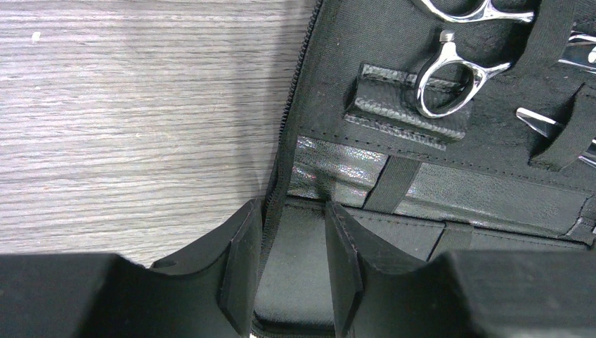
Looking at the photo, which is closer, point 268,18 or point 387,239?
point 268,18

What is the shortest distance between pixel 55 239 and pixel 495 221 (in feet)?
0.749

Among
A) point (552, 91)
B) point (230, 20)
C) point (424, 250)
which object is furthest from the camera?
point (424, 250)

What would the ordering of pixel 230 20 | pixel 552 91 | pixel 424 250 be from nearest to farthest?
pixel 230 20, pixel 552 91, pixel 424 250

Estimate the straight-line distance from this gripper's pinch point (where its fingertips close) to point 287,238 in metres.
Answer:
0.018

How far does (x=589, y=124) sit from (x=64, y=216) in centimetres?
24.6

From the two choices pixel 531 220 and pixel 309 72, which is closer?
pixel 309 72

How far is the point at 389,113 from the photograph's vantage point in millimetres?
124

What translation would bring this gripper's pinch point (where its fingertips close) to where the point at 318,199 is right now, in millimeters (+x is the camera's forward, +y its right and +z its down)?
(0, 13, -4)

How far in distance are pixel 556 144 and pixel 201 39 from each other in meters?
0.166

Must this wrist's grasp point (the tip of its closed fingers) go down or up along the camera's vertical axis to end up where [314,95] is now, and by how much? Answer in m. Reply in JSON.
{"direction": "up", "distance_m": 0.049}

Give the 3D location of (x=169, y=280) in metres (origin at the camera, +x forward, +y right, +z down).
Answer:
(0.045, -0.019, 0.016)

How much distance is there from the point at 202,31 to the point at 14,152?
0.301 ft

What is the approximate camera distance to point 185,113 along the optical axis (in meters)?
0.125

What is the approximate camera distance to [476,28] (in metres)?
0.118

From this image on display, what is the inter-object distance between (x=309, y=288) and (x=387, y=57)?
12.8 centimetres

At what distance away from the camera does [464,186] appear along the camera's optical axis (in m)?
0.155

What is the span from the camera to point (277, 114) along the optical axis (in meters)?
0.131

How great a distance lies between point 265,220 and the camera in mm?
148

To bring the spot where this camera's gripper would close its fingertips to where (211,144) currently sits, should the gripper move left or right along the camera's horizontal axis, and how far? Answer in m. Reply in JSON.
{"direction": "left", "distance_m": 0.034}

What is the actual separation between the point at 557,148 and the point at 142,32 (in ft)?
0.619

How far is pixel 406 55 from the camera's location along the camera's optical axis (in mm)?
121

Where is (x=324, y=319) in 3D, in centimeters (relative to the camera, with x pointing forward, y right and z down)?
(18.7, 1.6, 9.3)

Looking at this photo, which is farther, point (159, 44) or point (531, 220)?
point (531, 220)

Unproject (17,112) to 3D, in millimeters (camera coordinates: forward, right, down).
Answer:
(116, -108, -22)

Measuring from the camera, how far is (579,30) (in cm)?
12.2

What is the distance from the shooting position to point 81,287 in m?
0.032
